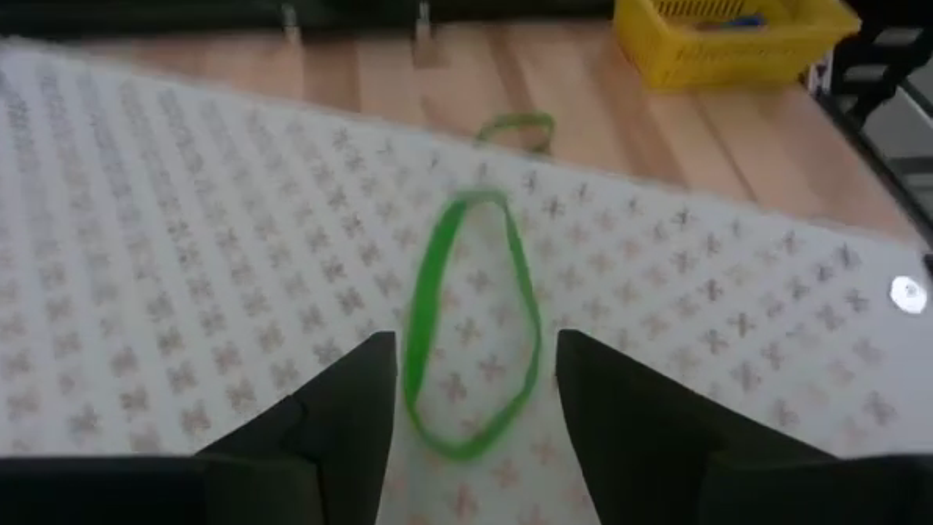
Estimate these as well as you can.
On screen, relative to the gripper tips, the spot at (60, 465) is lower.
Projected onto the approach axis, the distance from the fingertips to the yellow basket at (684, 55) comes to 304 millimeters.
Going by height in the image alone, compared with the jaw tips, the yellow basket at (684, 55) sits higher.
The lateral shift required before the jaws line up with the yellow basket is 172 millimeters right.
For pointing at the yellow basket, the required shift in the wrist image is up.
